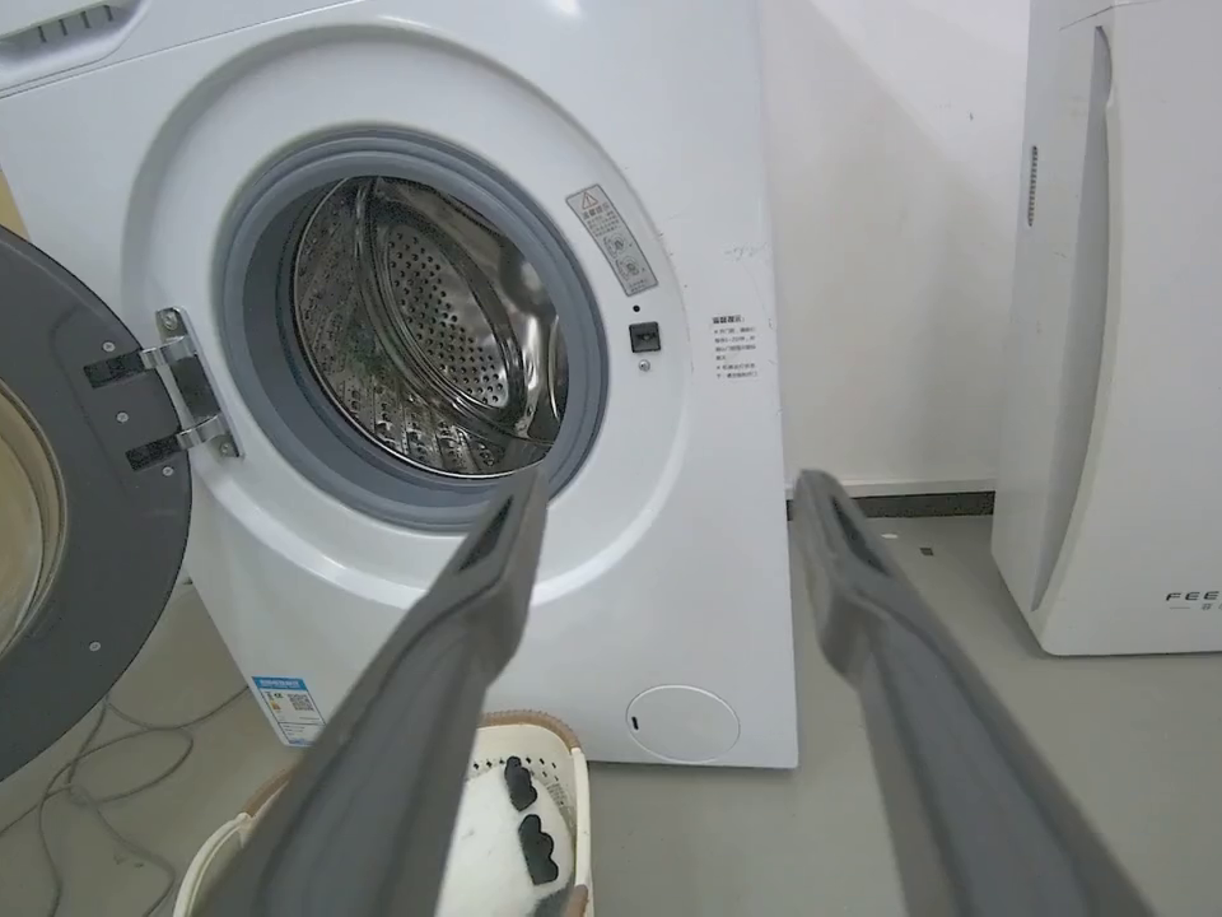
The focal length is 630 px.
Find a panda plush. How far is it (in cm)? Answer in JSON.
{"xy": [505, 880], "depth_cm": 49.6}
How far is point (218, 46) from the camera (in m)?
0.424
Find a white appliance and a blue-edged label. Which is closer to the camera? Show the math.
White appliance: pixel (269, 186), depth ≈ 47.5 cm
Blue-edged label: pixel (290, 704), depth ≈ 71.4 cm
Comparison: 47.5 < 71.4
Answer: white appliance
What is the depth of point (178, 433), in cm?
53.9
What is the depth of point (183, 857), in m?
0.661
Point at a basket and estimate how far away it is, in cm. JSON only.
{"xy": [523, 734], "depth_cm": 58.5}
